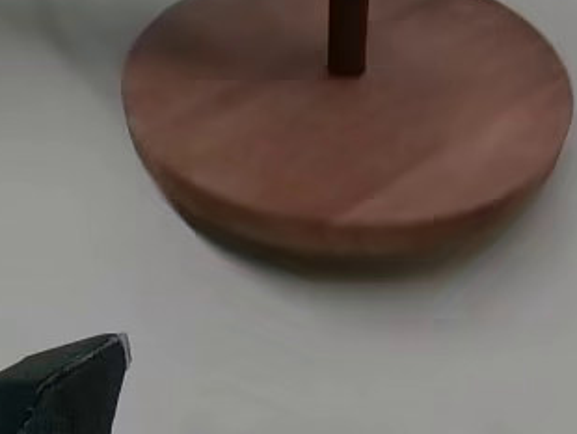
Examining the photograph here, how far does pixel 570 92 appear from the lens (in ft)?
0.806

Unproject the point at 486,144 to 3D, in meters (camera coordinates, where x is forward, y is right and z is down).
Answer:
(0.228, 0.061, -0.022)

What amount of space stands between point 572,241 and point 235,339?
0.360ft

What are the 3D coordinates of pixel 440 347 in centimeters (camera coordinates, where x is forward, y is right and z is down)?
(20.1, 4.2, 3.6)

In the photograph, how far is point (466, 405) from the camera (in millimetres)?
188

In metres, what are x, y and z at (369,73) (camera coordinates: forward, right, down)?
(0.247, 0.027, -0.047)

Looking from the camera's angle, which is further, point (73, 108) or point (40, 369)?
point (73, 108)

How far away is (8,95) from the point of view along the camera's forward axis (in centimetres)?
26.0

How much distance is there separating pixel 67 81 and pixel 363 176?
11.6 centimetres

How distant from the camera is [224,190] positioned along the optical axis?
0.214 metres

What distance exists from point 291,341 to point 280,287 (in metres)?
0.018

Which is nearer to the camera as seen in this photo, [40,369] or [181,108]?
[40,369]

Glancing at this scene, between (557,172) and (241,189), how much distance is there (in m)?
0.108

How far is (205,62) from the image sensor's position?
24.8 centimetres

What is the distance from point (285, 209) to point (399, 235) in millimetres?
33

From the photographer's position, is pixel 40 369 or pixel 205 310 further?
pixel 205 310

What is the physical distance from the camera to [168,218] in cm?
22.7

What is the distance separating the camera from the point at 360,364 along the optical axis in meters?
0.197

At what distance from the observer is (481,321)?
20.7 centimetres

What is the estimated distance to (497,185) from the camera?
0.713 ft

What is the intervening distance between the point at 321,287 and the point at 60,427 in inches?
5.55
